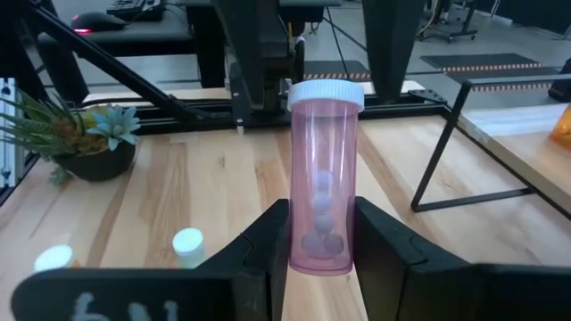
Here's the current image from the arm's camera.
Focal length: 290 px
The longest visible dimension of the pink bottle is 62 millimetres.
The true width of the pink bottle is 21 millimetres.
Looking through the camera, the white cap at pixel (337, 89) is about 91 millimetres away.
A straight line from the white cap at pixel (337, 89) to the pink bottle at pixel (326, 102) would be 7 millimetres long.
